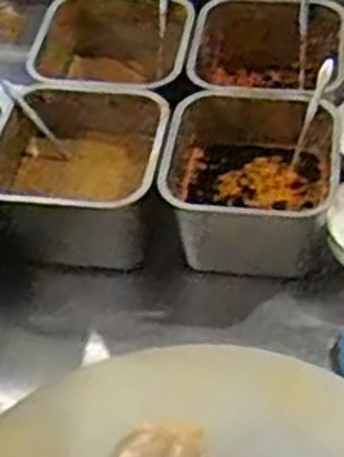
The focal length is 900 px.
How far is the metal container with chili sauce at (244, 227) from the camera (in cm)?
85.3
